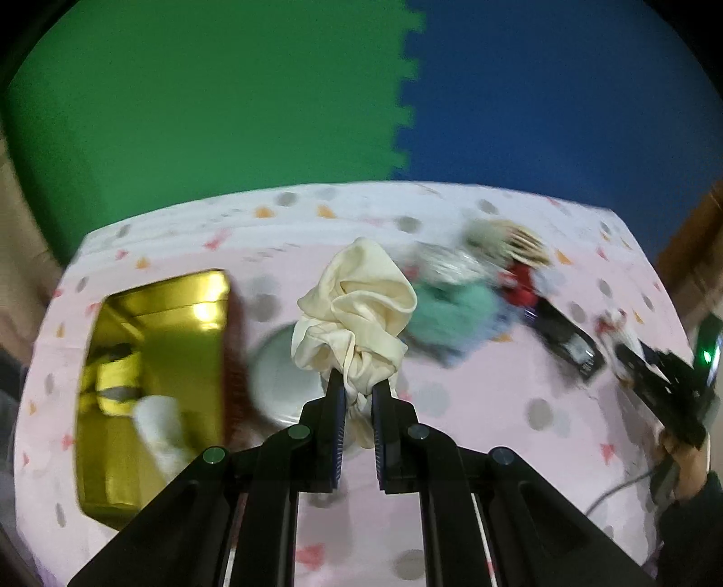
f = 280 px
How far off is pixel x=161, y=449 from whoever took this picture in centimetres? -> 13.5 cm
how far away is pixel x=254, y=282 from the camera in this shot
Report lengths in centimetres. -> 28.6 cm
distance camera pixel x=373, y=212
Report lengths in centimetres. -> 35.0 cm
Check whether the distance from the camera to pixel x=417, y=366 is below 30 cm. Write 1 for yes and 0 for no. -> 1
depth from camera for pixel x=251, y=103
Report lengths in centimetres. -> 27.8 cm
How much distance separates the camera from pixel x=485, y=111 in centimetres? -> 30.0 cm
Tell me how far into the scene pixel x=426, y=114 sits, measured from the camera. Report lengths in centimetres. -> 31.6 cm
